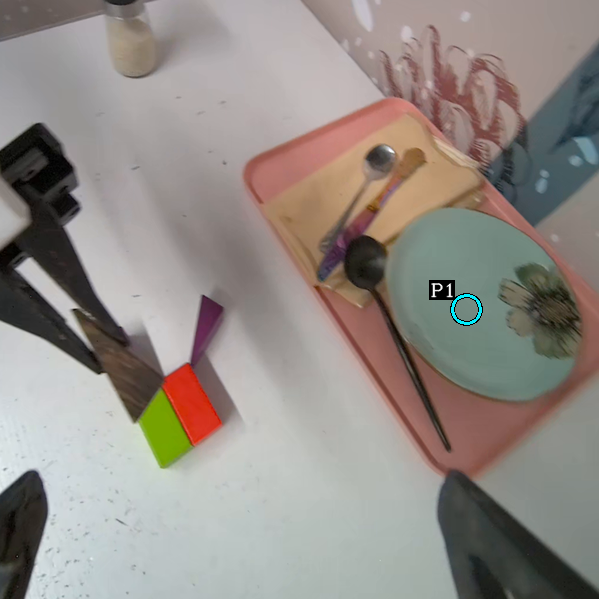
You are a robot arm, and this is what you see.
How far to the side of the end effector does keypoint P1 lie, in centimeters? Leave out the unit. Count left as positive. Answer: -23
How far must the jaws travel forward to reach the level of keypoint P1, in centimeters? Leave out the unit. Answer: 29
